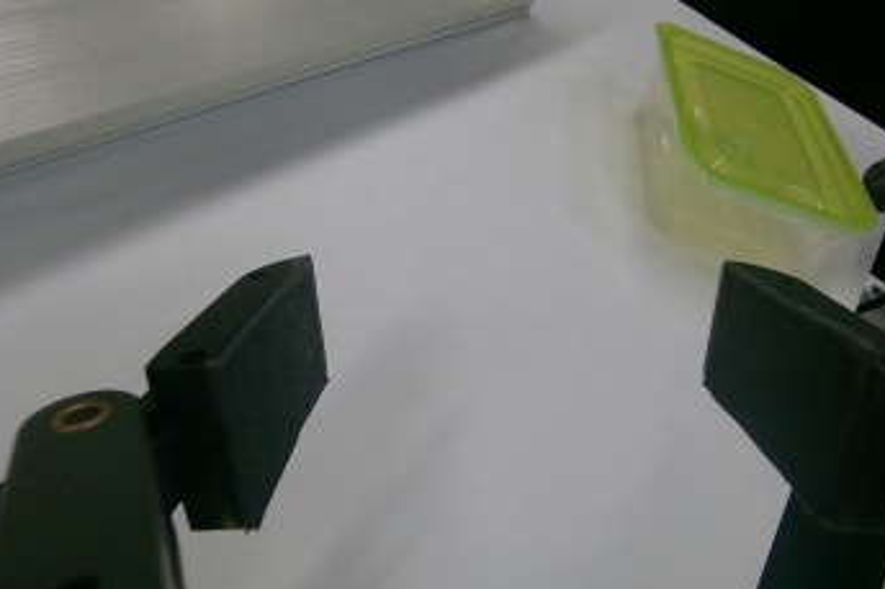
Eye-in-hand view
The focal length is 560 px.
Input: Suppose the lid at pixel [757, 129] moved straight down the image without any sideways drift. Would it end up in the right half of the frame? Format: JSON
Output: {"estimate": "yes"}
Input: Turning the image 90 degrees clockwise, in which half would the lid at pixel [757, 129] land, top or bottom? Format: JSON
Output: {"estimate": "bottom"}
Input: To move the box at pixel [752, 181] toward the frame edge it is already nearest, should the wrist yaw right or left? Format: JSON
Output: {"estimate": "left"}
